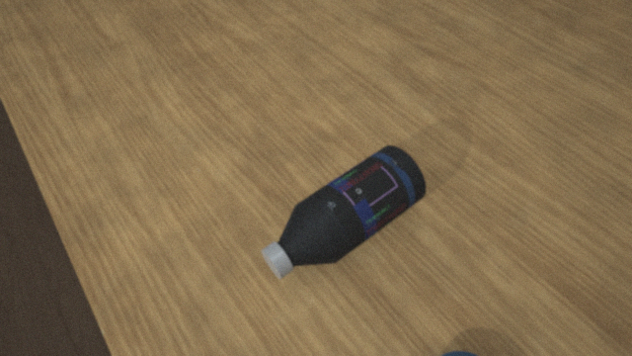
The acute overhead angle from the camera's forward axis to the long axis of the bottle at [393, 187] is 54 degrees.
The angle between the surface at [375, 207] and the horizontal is 45 degrees.
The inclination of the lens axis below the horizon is 54 degrees.
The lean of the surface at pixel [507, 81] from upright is 90 degrees.
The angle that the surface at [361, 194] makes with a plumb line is 75 degrees.
